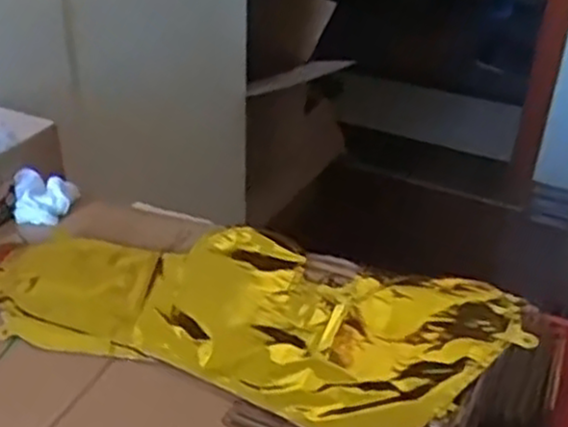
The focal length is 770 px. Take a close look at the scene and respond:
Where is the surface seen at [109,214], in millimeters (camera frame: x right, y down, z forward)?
(-178, 1, 767)

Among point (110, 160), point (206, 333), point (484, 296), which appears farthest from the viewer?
point (110, 160)

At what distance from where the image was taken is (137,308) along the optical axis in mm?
612

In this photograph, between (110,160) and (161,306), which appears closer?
(161,306)

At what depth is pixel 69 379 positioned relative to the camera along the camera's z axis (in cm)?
55.4

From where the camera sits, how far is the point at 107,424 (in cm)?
52.0

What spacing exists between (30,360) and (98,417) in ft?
0.283

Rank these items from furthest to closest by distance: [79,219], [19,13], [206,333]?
[19,13]
[79,219]
[206,333]

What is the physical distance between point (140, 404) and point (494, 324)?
289mm

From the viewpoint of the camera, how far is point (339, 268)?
2.312 ft

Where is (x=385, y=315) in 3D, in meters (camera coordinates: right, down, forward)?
(0.080, 0.082, 0.627)

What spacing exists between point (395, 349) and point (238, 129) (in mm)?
1023

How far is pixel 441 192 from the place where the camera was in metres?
2.592

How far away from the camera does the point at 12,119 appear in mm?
817

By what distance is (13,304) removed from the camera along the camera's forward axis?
62.2 cm

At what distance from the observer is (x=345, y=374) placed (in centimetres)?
57.6

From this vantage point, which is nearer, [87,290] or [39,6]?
[87,290]

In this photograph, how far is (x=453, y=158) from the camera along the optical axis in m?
2.699

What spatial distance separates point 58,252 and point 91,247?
0.100 ft

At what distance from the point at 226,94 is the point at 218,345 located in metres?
0.937

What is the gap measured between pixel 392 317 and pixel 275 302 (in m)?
0.097

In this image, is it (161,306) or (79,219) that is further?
(79,219)

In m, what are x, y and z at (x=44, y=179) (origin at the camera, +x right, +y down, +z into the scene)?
(-0.251, -0.035, 0.784)
